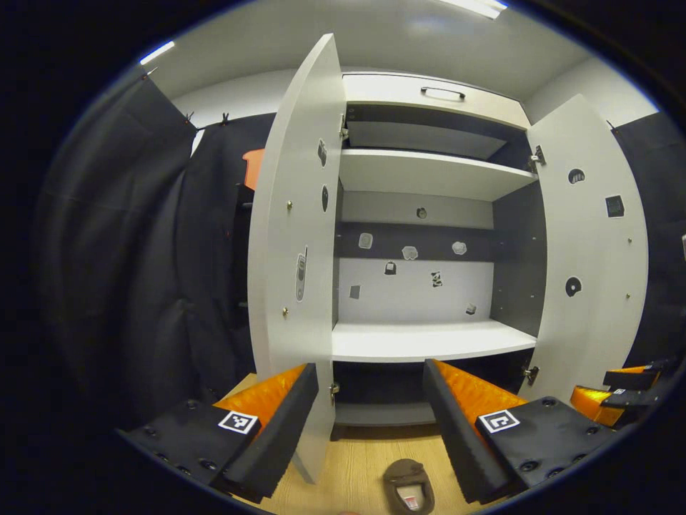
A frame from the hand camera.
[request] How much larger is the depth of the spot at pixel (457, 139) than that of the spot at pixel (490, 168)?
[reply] 5.2in
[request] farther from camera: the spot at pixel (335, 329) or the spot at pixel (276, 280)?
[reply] the spot at pixel (335, 329)
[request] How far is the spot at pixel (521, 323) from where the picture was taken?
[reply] 17.7in
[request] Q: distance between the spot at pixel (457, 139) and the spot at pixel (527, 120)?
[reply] 9.7in
